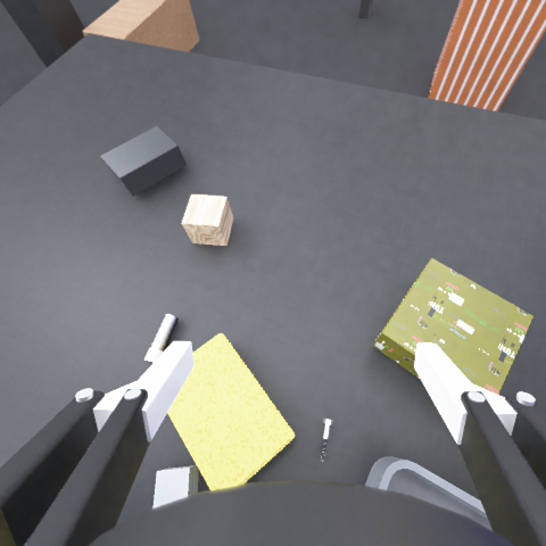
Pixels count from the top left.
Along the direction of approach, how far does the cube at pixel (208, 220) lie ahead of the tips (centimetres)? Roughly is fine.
24 centimetres ahead.
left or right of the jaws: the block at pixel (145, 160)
Easy: left.
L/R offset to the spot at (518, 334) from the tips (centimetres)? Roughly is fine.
About 19 centimetres to the right.
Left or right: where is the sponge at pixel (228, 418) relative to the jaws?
It's left for the sponge at pixel (228, 418).
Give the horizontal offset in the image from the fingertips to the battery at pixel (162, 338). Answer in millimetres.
Around 145 millimetres to the left.
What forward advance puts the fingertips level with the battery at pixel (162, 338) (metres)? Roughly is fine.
0.17 metres along the approach axis.
